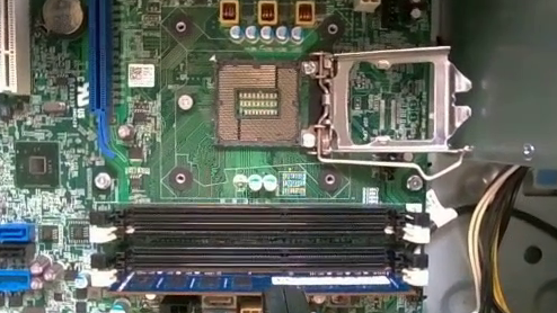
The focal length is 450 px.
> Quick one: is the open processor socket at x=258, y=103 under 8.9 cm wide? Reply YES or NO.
YES
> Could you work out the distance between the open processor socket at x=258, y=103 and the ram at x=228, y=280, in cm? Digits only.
8.7
